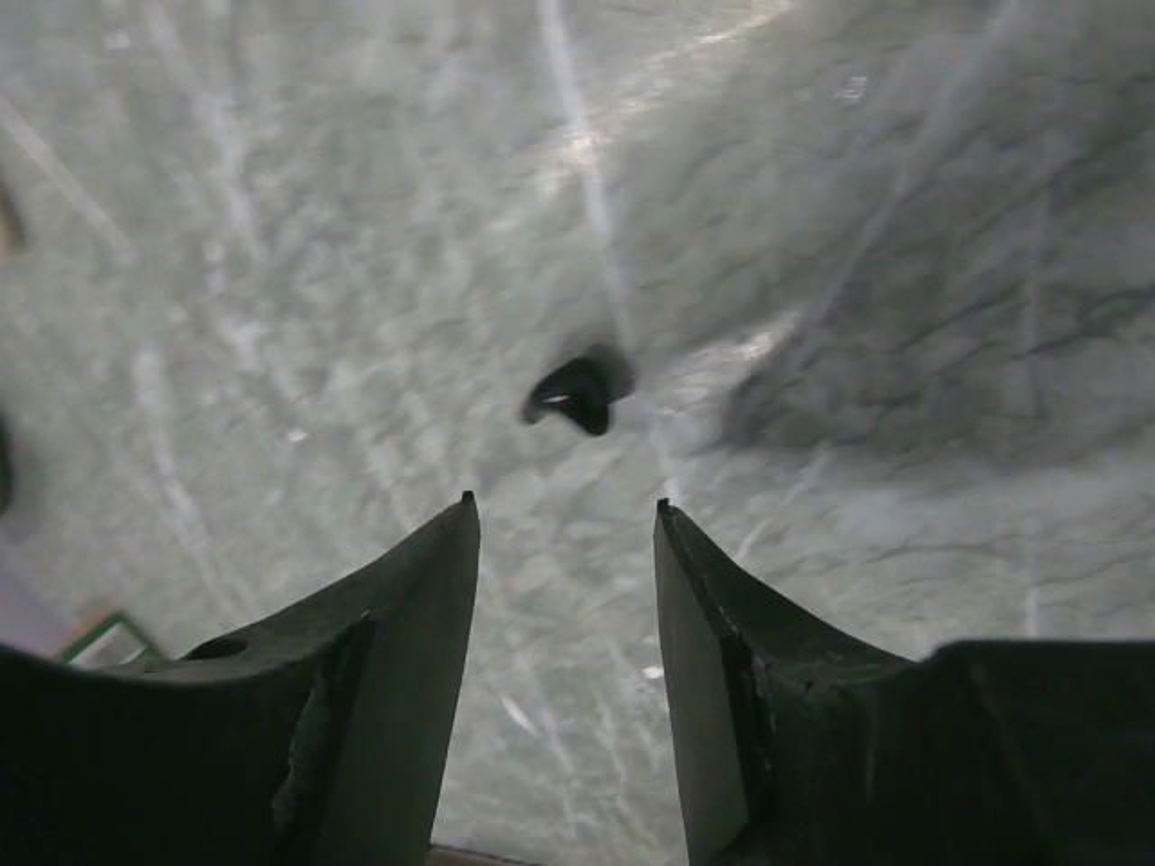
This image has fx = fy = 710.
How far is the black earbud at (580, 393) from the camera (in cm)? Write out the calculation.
Actual span ≈ 1.9 cm
Edges: (536, 385), (613, 400)
Apparent span = sqrt((613 - 536)^2 + (400 - 385)^2) = 78 px
Depth = focal length * actual span / apparent span = 710 * 1.9 / 78 = 17.3 cm
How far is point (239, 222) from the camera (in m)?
0.194
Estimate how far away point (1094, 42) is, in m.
0.092
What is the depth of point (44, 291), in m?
0.272
